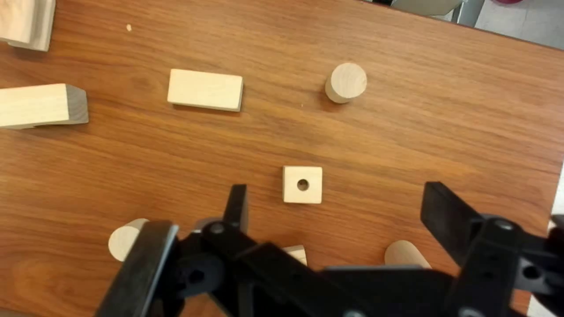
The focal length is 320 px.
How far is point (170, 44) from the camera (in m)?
0.28
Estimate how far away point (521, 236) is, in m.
0.11
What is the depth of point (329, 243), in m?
0.29
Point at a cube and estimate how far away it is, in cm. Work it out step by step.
Location: (302, 197)
Opposite edges: (282, 184), (322, 185)
Size in pixels = sqrt((322 - 282)^2 + (185 - 184)^2) = 40 px
Physical size: about 3.1 cm
Depth = focal length * physical size / size in pixels = 320 * 3.1 / 40 = 24.8 cm
